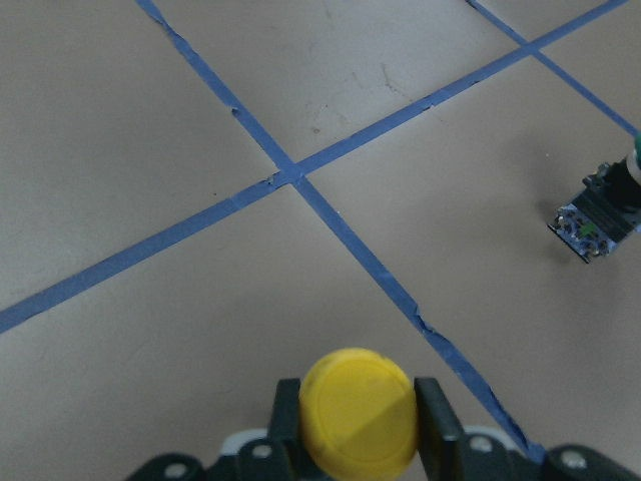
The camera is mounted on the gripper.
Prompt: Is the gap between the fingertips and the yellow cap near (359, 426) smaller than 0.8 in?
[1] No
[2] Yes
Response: [1]

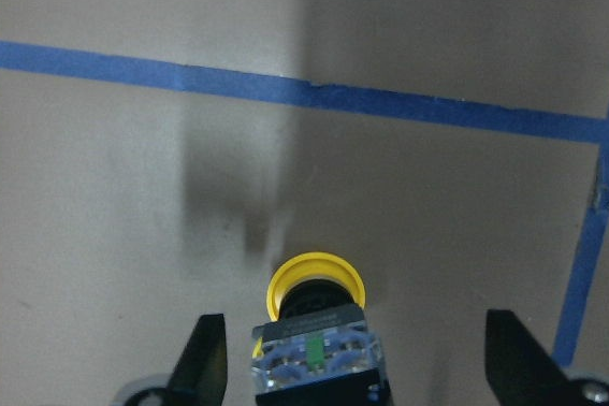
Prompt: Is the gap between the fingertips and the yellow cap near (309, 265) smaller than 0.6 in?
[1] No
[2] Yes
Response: [1]

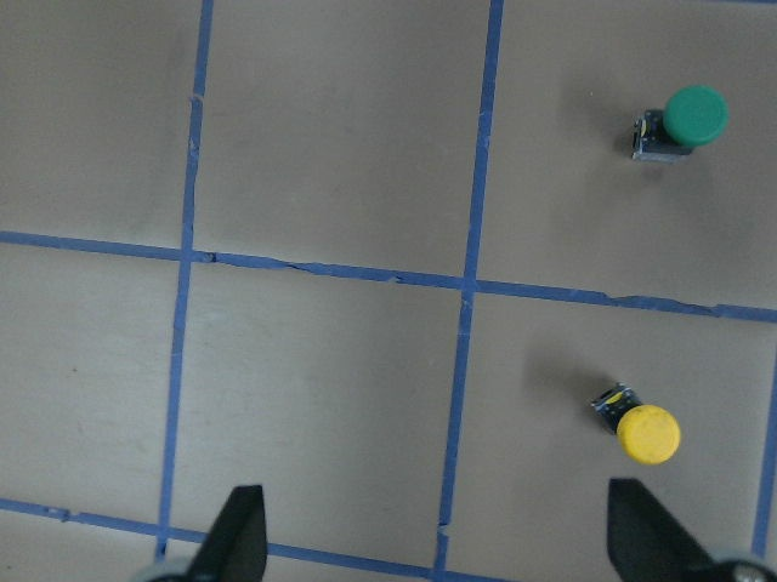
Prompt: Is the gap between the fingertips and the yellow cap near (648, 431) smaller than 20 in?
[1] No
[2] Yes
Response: [2]

